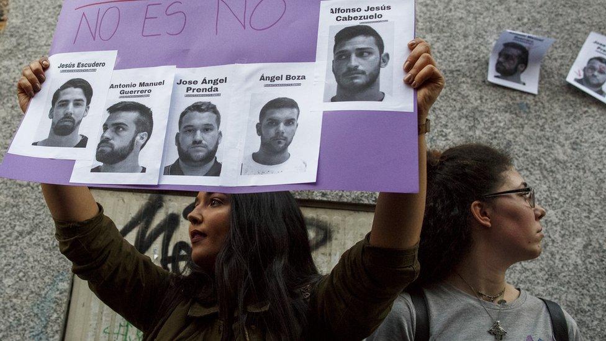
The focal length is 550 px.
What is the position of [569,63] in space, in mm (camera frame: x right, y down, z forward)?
(1274, -513, 2609)

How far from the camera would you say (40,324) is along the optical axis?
97.4 inches

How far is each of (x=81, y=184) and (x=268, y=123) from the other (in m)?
0.45

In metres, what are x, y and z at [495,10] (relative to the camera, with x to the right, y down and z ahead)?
(0.95, -0.79, 2.69)

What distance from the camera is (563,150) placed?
8.16ft

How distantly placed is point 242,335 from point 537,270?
1488 mm

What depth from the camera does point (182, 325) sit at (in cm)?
150

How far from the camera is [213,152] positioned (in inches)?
46.6

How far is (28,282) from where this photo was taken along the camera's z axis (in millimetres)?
2523

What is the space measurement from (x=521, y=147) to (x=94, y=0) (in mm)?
1900

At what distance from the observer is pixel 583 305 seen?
229cm

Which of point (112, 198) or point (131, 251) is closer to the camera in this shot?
point (131, 251)

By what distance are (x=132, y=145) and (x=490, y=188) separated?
112 cm

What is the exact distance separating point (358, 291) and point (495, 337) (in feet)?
1.85

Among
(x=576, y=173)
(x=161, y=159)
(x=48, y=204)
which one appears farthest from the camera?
(x=576, y=173)

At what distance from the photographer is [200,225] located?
1.66 meters

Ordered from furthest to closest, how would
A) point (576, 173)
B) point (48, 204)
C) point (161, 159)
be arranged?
1. point (576, 173)
2. point (48, 204)
3. point (161, 159)

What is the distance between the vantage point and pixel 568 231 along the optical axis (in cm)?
237

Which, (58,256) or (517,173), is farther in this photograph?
(58,256)

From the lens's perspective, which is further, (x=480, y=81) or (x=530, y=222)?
(x=480, y=81)

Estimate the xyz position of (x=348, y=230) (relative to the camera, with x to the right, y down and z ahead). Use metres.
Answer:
(0.21, 0.27, 2.50)

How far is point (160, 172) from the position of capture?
1.21m

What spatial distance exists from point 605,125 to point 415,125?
184cm
